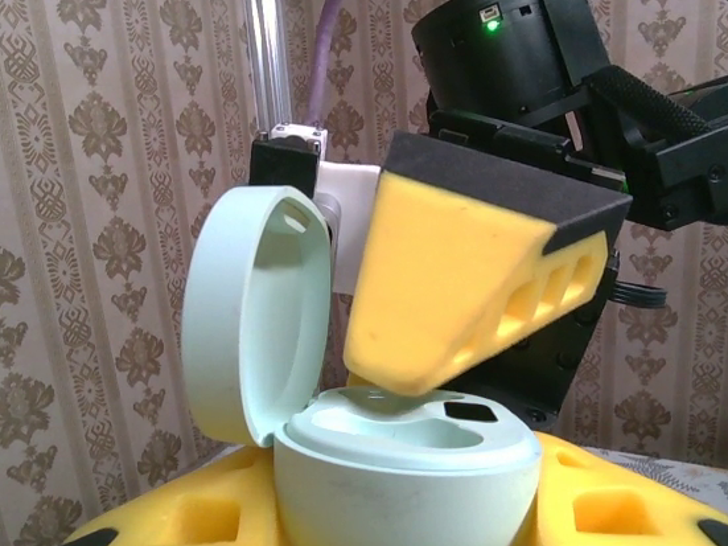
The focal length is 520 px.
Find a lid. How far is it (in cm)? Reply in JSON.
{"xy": [266, 311], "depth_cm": 9.3}
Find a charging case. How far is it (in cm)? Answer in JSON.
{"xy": [407, 495], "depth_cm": 5.9}
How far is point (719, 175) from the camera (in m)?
0.192
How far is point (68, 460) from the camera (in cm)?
54.8
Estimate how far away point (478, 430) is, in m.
0.073
